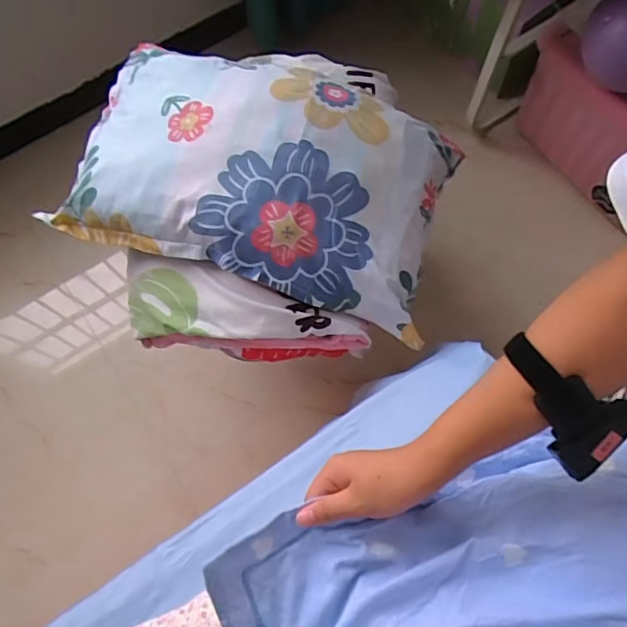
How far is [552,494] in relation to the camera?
1.451ft

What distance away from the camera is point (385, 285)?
2.626 feet

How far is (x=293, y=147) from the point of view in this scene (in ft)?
2.519

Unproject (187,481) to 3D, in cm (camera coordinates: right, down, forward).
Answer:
(-28.2, 37.5, 117.5)

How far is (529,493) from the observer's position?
44.7cm

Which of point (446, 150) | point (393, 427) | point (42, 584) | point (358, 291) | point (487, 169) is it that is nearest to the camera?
point (393, 427)

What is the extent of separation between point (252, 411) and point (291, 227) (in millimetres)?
616

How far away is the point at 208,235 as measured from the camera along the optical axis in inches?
30.23

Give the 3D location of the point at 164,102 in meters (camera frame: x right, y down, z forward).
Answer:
(-0.230, -0.325, 0.810)

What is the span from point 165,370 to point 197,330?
509mm

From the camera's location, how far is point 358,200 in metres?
0.788

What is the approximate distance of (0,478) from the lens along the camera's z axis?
1.211 meters

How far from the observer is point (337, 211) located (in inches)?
30.57

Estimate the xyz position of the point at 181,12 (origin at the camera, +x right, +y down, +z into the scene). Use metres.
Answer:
(-0.359, -0.821, 1.431)

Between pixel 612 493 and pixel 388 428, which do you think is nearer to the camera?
pixel 612 493

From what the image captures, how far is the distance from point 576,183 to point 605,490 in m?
1.092

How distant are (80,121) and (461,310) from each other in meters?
1.127

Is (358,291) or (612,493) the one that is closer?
(612,493)

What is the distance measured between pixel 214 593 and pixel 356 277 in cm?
48.1

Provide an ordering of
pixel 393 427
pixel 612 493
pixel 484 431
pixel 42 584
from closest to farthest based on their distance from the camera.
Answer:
pixel 484 431 → pixel 612 493 → pixel 393 427 → pixel 42 584

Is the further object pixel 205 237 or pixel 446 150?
pixel 446 150

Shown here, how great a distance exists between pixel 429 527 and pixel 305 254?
0.434m

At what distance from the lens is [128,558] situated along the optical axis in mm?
1144
